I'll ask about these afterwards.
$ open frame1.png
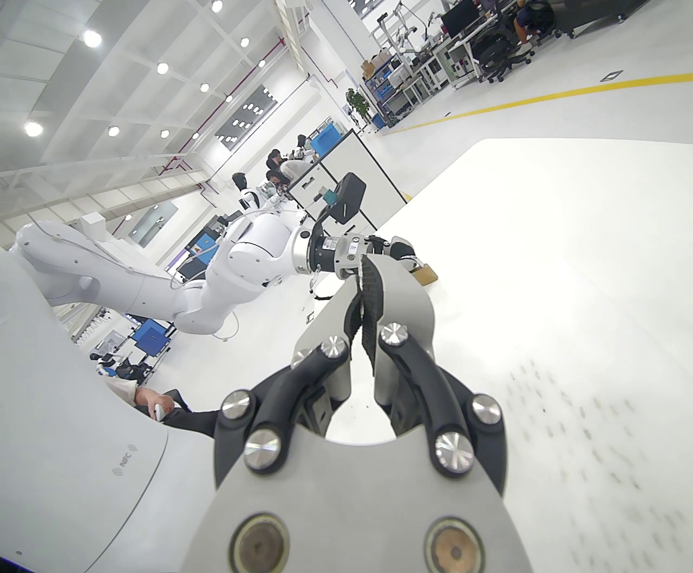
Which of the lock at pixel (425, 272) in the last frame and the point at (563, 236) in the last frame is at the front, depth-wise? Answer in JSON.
{"result": "point at (563, 236) in the last frame"}
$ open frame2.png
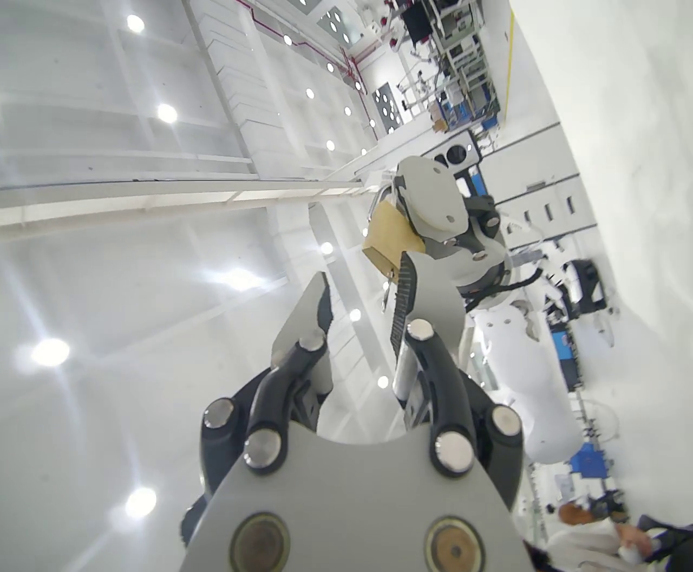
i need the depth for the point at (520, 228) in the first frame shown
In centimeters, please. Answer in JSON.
{"result_cm": 35.8}
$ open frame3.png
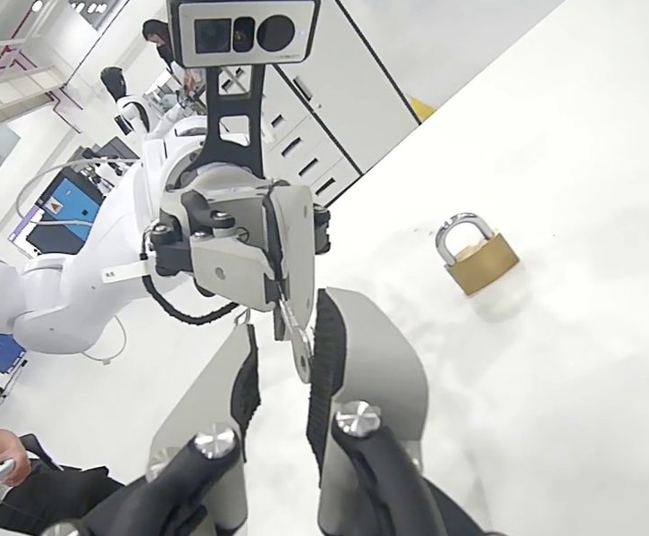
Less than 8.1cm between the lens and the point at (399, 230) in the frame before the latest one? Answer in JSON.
{"result": false}
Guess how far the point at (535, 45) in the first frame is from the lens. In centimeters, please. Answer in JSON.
{"result_cm": 347.4}
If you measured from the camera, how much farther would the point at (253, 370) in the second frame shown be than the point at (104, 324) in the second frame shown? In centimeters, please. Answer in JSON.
{"result_cm": 102.1}
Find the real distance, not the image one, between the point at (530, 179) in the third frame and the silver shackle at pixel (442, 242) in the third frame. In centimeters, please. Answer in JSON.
{"result_cm": 10.7}
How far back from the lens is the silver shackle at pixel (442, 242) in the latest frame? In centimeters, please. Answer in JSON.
{"result_cm": 34.3}
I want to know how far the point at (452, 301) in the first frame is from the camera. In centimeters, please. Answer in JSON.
{"result_cm": 36.1}
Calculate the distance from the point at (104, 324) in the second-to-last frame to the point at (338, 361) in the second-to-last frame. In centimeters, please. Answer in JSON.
{"result_cm": 317.8}
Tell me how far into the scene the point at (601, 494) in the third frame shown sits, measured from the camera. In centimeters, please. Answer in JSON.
{"result_cm": 19.7}
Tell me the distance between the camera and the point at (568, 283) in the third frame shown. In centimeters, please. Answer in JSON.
{"result_cm": 29.4}
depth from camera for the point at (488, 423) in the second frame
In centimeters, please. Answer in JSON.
{"result_cm": 7.9}
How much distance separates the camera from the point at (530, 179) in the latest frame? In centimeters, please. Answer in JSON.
{"result_cm": 38.9}
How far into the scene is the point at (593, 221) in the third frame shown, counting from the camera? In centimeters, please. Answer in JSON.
{"result_cm": 31.6}
